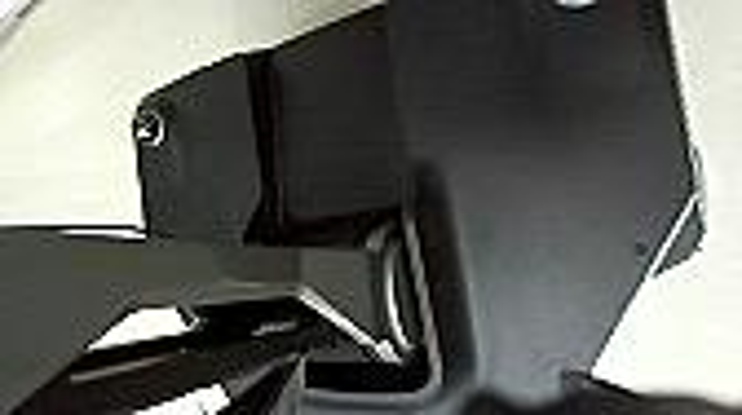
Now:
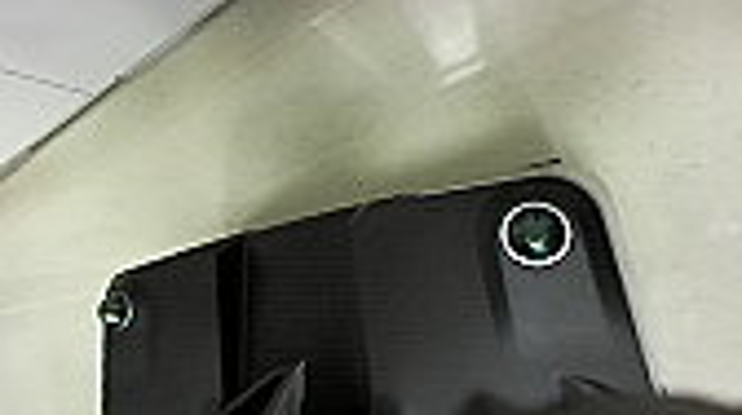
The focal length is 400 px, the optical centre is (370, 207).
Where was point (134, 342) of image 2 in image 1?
[169, 156]
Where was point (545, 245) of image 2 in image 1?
out of view
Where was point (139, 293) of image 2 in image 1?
[168, 113]
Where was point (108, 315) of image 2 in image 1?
[139, 131]
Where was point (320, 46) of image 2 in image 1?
out of view
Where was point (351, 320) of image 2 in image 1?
[385, 108]
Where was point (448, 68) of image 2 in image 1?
out of view
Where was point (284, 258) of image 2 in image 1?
[313, 62]
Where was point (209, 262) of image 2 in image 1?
[238, 68]
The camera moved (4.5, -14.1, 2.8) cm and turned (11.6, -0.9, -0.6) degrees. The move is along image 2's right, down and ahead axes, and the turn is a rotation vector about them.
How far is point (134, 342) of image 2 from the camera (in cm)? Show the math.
In image 1: (169, 156)
Lens distortion: small
Without the rotation = (169, 156) rotated by (-11.6, 0.9, 0.6) degrees = (178, 235)
Shift in y = 235 - 342 = -107 px
Pixels from centre = 235 - 207 = 28 px
Depth = (focal length * move down - pixels from centre * move ahead) / shift = (400 * (-14.1) - 28 * 2.8) / (-107) = (-5640 - 78.4) / (-107) = -5718.4 / (-107) = 53.4 cm
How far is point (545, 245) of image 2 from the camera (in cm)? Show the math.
In image 1: out of view, so can't triangulate
Depth: about 32.2 cm
